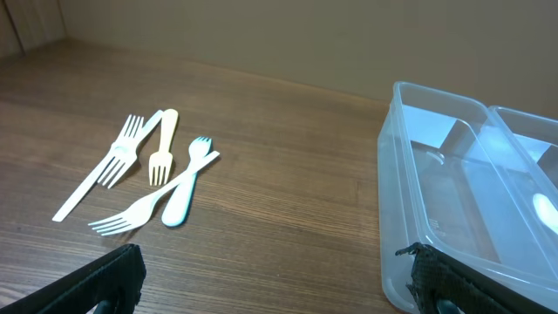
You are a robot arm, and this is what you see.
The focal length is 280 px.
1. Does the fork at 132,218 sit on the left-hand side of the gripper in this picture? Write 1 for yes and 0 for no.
1
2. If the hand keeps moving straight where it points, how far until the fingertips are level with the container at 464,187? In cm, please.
approximately 27.5 centimeters
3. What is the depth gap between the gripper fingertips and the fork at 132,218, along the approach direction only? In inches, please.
approximately 6.0 inches
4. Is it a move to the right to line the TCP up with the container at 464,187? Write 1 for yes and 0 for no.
1
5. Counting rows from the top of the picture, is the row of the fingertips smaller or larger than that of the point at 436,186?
larger
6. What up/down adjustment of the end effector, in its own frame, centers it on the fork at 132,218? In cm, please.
10.5 centimeters down
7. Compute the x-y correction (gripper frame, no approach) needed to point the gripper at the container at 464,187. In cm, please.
26.6 centimeters right; 14.4 centimeters down
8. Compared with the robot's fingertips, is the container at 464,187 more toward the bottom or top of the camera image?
top
